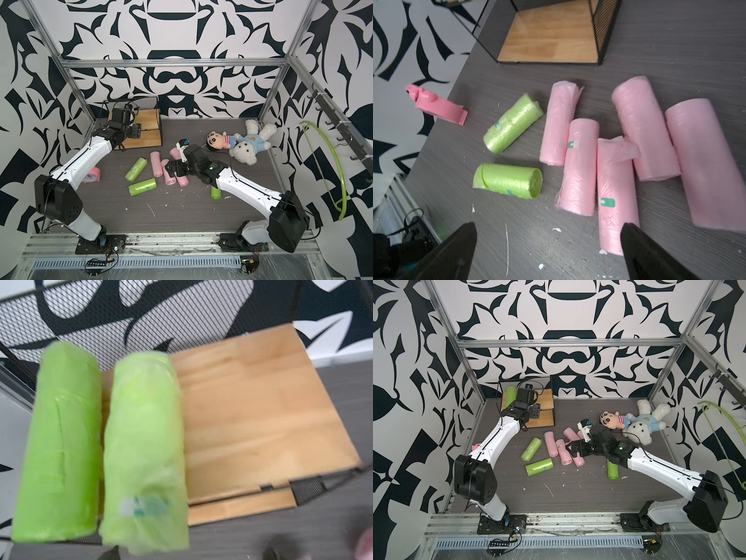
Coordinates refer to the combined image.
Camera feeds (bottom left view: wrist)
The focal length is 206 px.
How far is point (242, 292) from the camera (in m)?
0.307
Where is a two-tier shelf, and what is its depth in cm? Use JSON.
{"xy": [254, 413], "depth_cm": 18.3}
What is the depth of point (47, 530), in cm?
13.1
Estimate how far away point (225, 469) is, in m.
0.169
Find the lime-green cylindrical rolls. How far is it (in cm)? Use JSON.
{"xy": [59, 448], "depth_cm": 14.6}
